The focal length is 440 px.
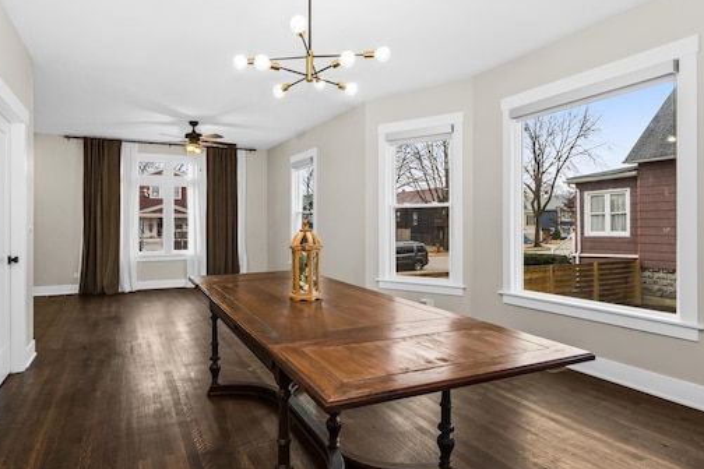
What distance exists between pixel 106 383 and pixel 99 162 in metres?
4.69

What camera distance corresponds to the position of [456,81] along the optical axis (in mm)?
4347

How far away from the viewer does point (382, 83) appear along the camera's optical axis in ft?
14.2

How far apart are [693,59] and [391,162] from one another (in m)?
2.66

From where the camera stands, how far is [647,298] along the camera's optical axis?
3.22 metres

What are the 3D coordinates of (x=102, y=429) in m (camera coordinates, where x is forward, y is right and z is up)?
(2.37, -1.39, -1.09)

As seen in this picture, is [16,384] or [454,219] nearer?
[16,384]

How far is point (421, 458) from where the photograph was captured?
86.5 inches

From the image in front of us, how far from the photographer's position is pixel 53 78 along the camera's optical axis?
12.9 ft

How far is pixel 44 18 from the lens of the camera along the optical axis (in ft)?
9.08

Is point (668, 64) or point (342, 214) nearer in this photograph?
point (668, 64)

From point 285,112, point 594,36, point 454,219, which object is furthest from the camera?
point 285,112

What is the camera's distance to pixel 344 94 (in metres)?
4.63

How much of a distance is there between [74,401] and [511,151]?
12.5ft

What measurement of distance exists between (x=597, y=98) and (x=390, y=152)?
6.75ft

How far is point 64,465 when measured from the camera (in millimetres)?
2003

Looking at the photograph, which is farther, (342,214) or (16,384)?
(342,214)

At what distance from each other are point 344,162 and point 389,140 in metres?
0.81

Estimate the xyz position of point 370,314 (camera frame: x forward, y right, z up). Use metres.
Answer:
(2.00, 0.08, -0.36)

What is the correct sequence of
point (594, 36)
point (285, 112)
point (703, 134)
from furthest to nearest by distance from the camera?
point (285, 112) → point (594, 36) → point (703, 134)

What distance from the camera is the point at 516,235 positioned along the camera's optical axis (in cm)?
396

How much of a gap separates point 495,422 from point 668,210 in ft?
5.95

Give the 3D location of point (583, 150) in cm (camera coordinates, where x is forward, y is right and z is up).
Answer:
(361, 180, 67)
